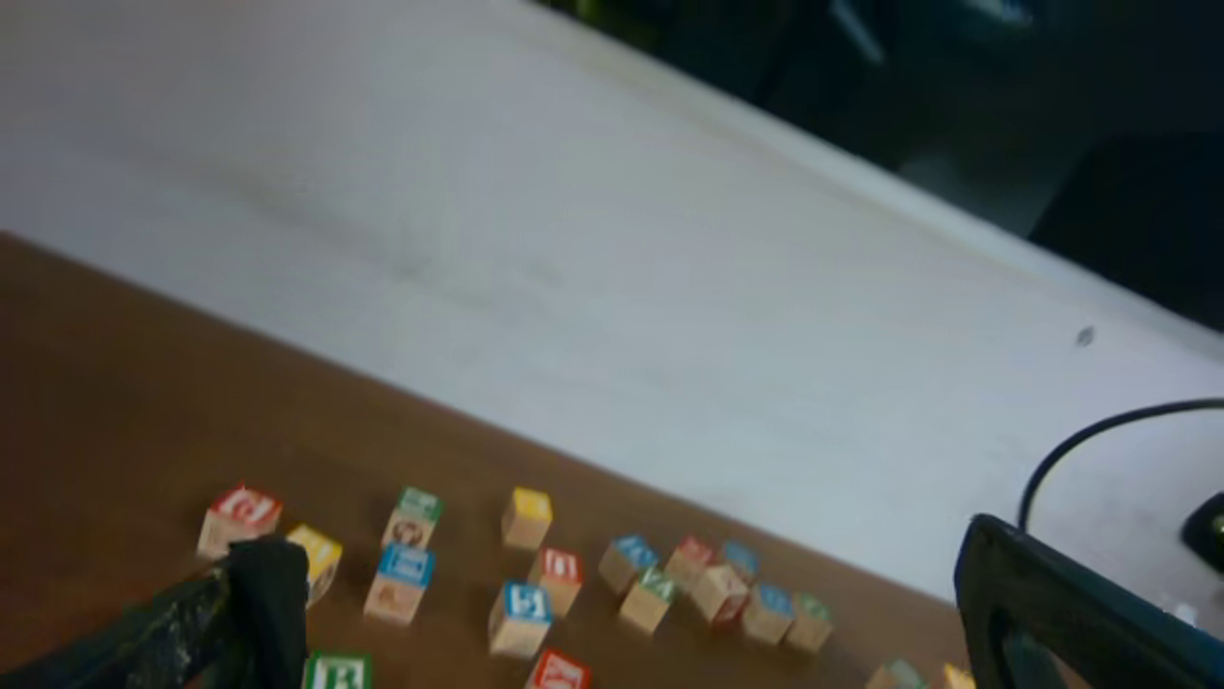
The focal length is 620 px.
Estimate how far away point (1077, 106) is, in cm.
59.1
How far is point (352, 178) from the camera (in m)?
0.56
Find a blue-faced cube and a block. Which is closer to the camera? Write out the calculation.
Blue-faced cube: at (632, 557), depth ≈ 48.6 cm
Block: at (406, 565), depth ≈ 37.8 cm
Compare the depths: 37.8 < 48.6
Answer: block
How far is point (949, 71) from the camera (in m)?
0.58
